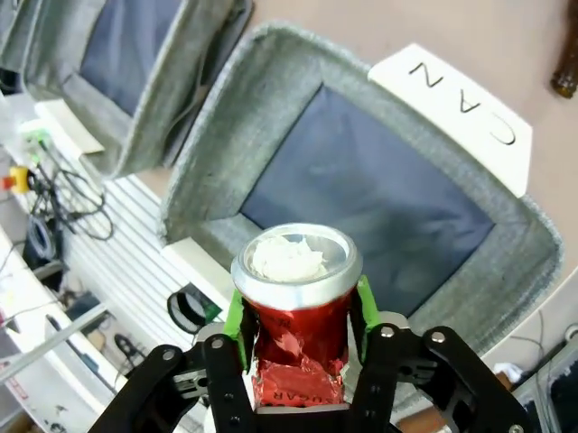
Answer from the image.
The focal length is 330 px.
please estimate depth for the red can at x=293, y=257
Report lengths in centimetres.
12.8 cm
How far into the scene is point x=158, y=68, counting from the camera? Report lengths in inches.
9.4 in
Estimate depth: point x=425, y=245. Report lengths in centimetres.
29.9 cm
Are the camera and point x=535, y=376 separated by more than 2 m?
no
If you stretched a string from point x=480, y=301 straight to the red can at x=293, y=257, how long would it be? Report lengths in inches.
9.1 in
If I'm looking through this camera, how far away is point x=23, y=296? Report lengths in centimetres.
71.6 cm
